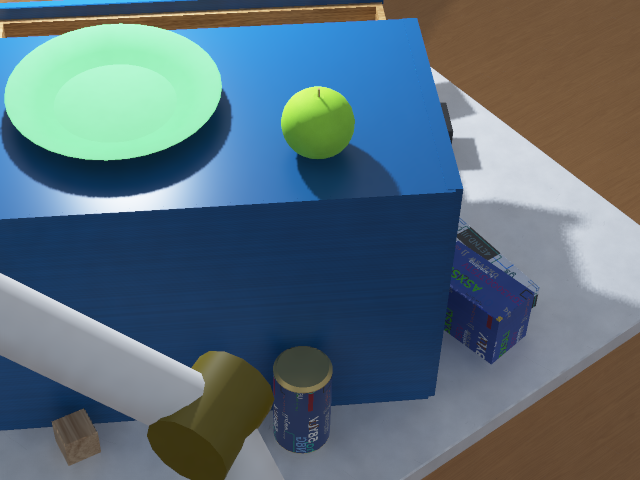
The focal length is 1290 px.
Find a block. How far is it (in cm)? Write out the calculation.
Location: (76, 436)
Edges: (67, 415), (85, 458)
Span in the image = sqrt((85 - 67)**2 + (458 - 415)**2) = 47 px
Actual span ~ 5.3 cm
Distance from the camera = focal length * actual span / span in the image = 1290 * 5.3 / 47 = 145.5 cm
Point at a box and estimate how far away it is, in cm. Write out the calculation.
Location: (485, 305)
Edges: (457, 338), (502, 271)
Span in the image = sqrt((502 - 457)**2 + (338 - 271)**2) = 81 px
Actual span ~ 10.2 cm
Distance from the camera = focal length * actual span / span in the image = 1290 * 10.2 / 81 = 162.4 cm
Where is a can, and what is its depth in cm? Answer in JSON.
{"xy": [302, 399], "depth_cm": 141.0}
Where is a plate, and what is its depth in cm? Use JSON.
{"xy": [113, 91], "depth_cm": 139.7}
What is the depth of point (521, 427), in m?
2.41
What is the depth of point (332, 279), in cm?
137.7
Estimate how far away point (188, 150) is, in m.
1.34
